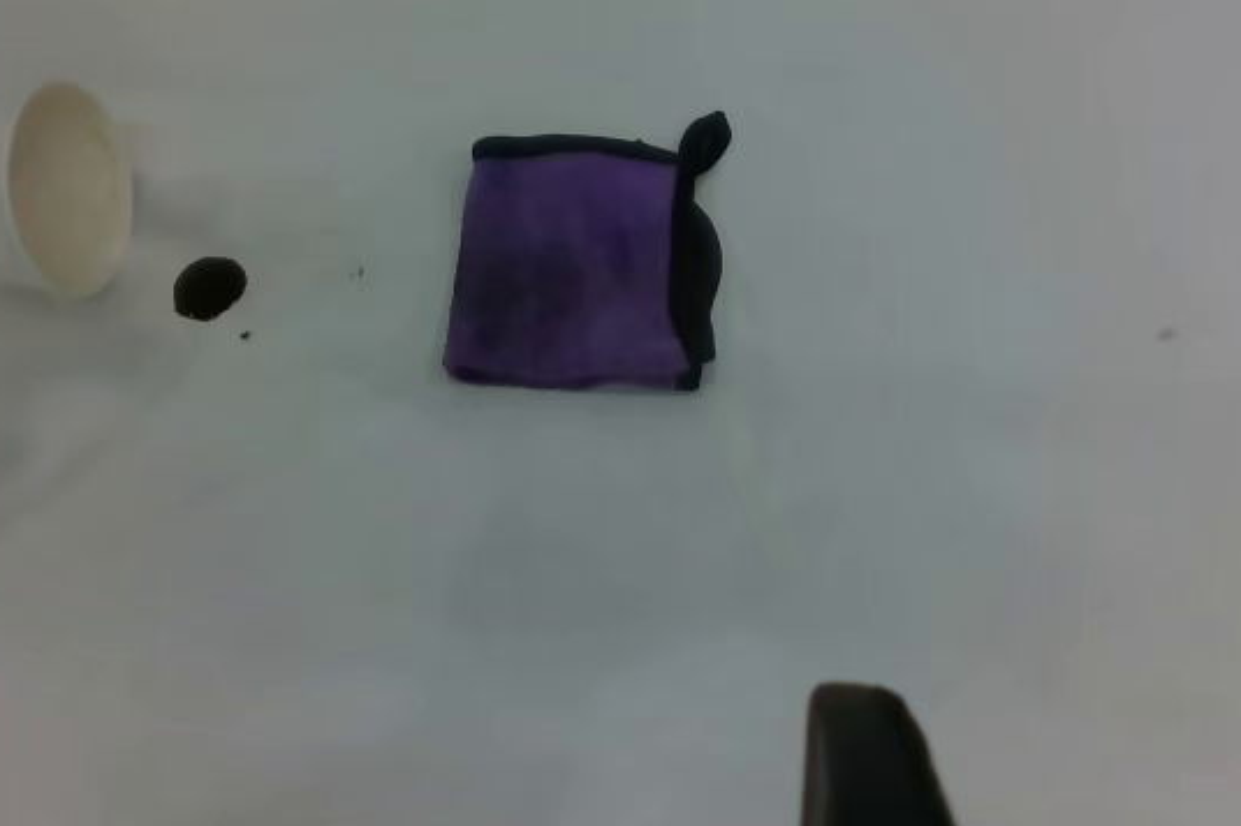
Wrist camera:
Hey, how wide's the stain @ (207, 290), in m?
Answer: 0.030
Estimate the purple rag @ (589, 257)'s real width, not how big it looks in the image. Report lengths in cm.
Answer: 11.0
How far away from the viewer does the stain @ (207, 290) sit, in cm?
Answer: 61.0
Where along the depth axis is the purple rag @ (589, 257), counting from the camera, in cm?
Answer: 58.8
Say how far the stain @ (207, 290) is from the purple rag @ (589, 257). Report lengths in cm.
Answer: 16.6
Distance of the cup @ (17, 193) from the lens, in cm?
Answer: 58.3
